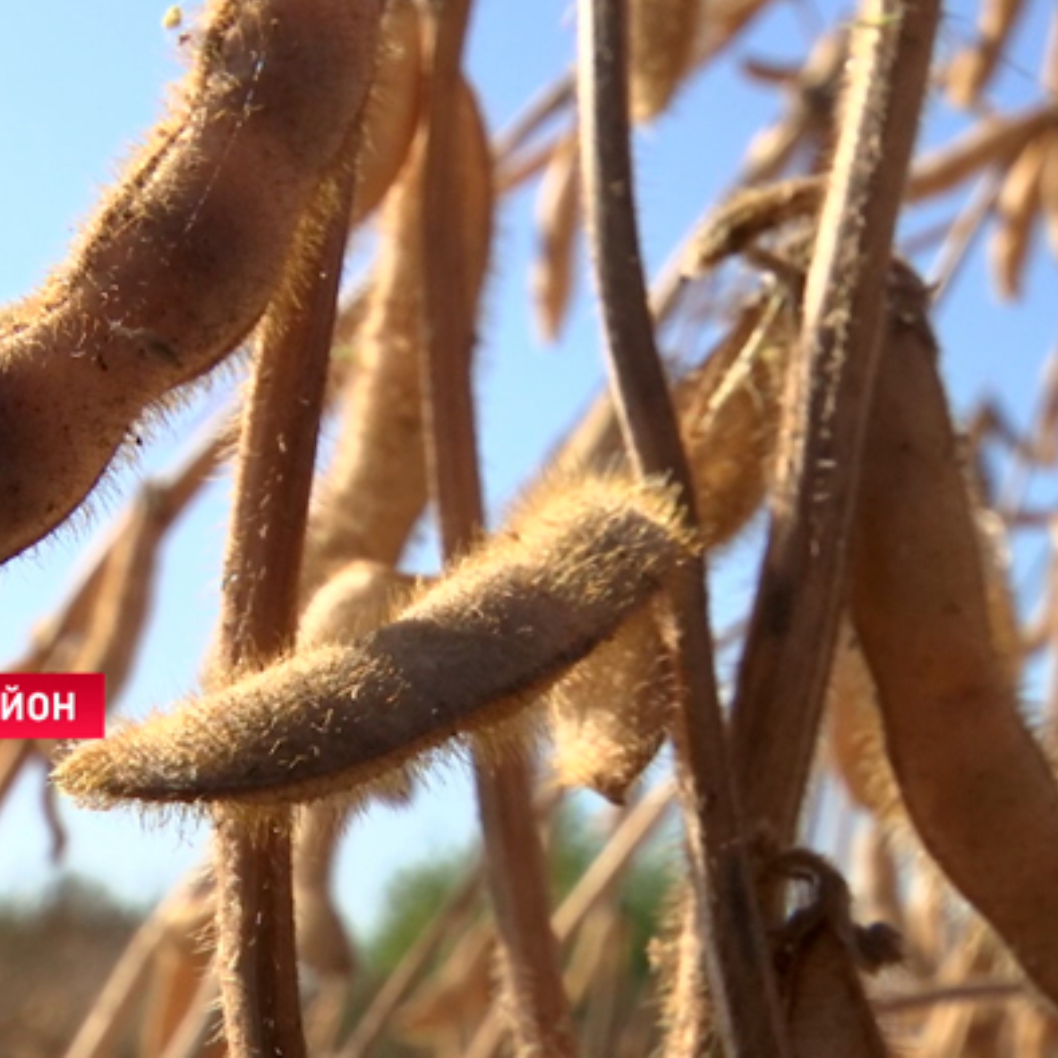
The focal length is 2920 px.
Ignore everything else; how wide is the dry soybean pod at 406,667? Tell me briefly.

The width of the dry soybean pod at 406,667 is 0.9cm.

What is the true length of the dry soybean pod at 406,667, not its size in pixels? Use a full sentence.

Taking its longest dimension, the dry soybean pod at 406,667 measures about 4.3cm.

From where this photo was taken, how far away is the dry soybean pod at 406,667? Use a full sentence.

The picture puts the dry soybean pod at 406,667 at a depth of 19.3cm.

